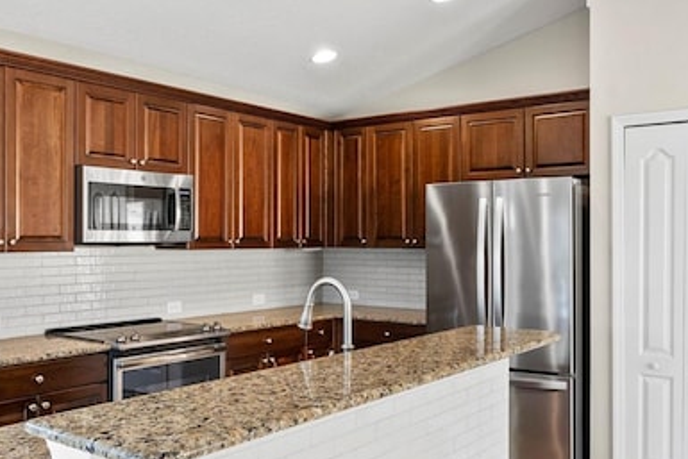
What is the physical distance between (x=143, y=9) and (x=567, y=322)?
2.90 m

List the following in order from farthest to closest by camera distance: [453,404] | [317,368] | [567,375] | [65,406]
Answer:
[567,375]
[65,406]
[453,404]
[317,368]

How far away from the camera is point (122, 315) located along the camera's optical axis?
14.9 ft

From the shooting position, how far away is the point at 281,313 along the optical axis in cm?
538

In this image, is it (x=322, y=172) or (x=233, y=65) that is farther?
(x=322, y=172)

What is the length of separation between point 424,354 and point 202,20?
2470 millimetres

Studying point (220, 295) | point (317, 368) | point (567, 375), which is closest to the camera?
point (317, 368)

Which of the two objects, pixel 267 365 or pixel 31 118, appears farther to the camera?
pixel 267 365

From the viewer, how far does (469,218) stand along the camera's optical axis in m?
4.49

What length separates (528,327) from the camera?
167 inches

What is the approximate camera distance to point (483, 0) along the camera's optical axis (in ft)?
14.6

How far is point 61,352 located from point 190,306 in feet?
5.00

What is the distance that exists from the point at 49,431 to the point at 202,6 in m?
2.96

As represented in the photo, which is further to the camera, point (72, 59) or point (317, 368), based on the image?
point (72, 59)

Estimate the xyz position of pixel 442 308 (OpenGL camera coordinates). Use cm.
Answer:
(63, -50, -461)

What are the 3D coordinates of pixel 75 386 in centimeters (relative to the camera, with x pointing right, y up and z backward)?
(-133, -78, -358)

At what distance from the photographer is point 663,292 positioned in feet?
12.8

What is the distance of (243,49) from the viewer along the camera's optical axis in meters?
4.50

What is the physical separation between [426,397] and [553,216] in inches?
79.1

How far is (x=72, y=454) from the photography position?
4.68 feet

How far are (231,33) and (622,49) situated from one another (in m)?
2.24

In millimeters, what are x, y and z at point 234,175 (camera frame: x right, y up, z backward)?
(-742, 364, -4925)

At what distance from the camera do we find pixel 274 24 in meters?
4.27
